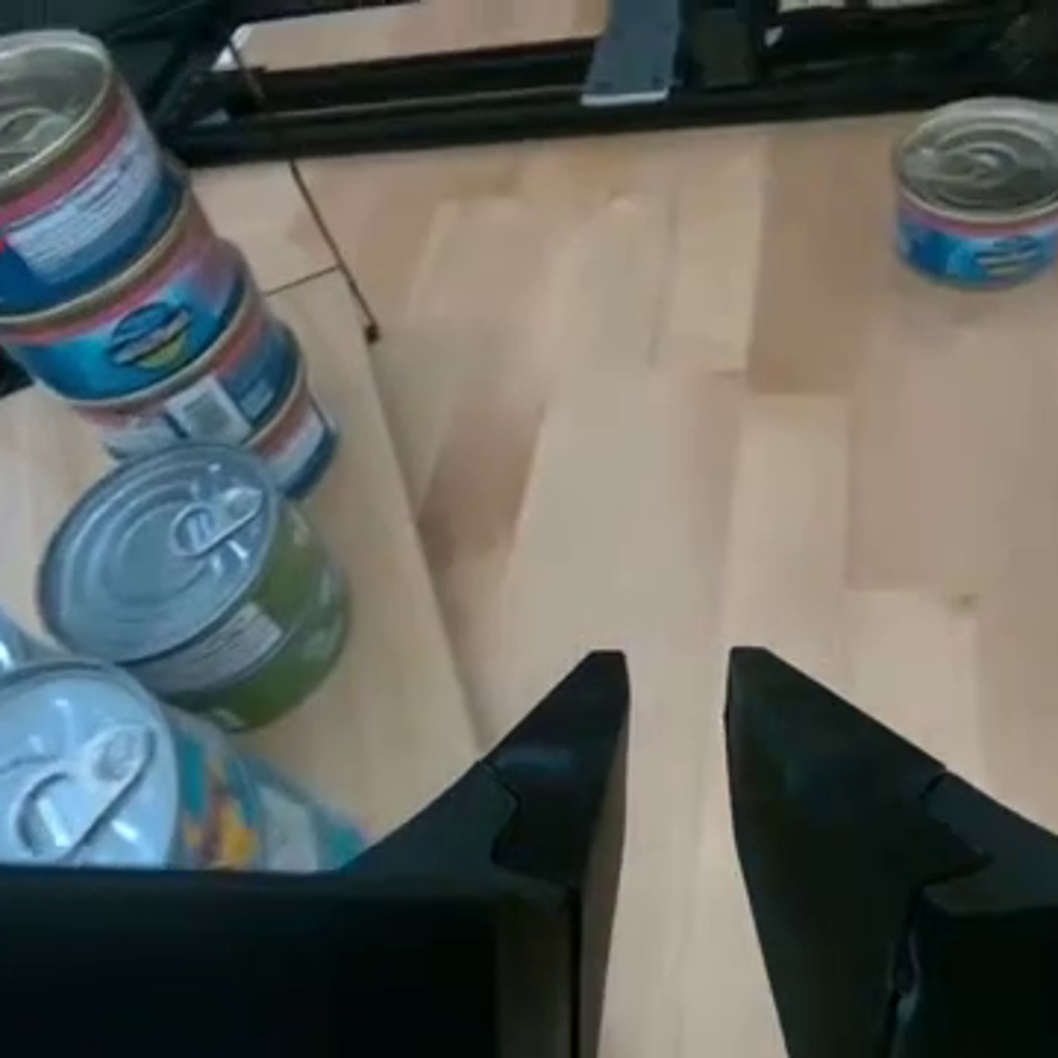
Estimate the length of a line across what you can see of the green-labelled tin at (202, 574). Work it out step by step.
Actual span ≈ 10.3 cm
Edges: (73, 503), (339, 649)
Span in pixels = √((339 − 73)² + (649 − 503)²) = 303 px
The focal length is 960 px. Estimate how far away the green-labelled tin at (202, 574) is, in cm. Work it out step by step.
Depth = focal length × actual span ÷ span in pixels = 960 × 10.3 ÷ 303 = 32.6 cm
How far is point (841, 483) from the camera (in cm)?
39.6
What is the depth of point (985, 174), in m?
0.420
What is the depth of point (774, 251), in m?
0.481
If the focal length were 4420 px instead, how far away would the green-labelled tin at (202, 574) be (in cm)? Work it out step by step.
Depth = focal length × actual span ÷ span in pixels = 4420 × 10.3 ÷ 303 = 150.3 cm
